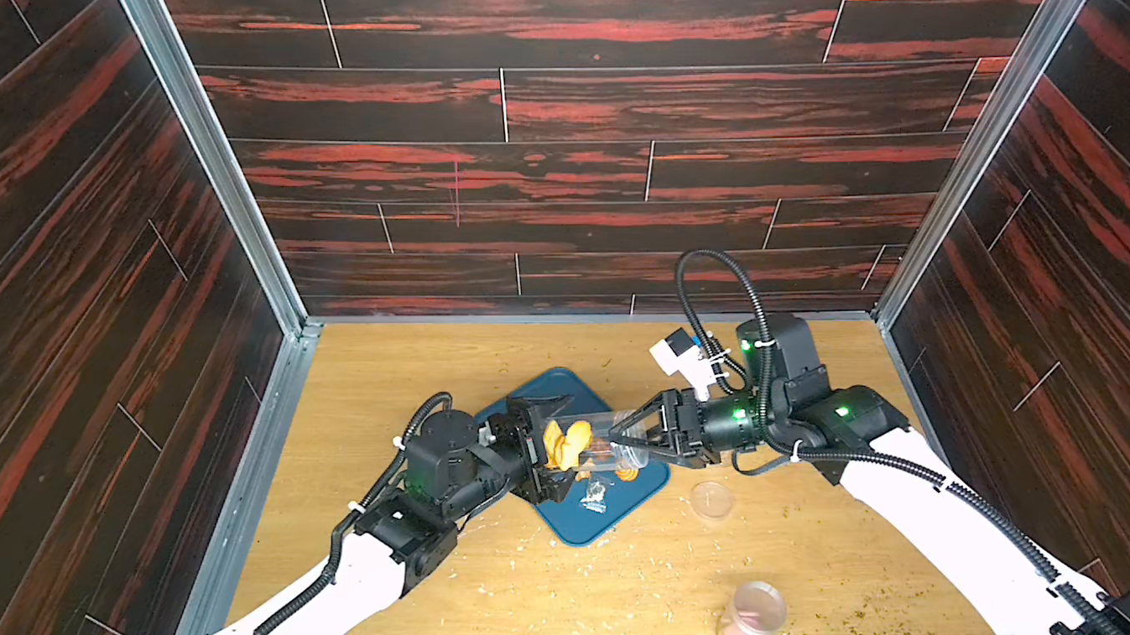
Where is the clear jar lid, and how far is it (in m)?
(711, 499), 0.973 m
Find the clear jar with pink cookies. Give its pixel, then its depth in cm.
(757, 611), 82.5 cm
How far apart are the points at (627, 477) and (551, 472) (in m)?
0.281
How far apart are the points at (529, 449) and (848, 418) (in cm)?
31.8
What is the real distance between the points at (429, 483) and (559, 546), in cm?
39.9
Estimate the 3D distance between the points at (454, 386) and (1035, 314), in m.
0.907
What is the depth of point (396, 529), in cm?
58.4
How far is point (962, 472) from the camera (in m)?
1.018
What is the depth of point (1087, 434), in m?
0.775
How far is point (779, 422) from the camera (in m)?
0.574
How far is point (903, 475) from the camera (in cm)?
48.9
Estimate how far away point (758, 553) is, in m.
0.917
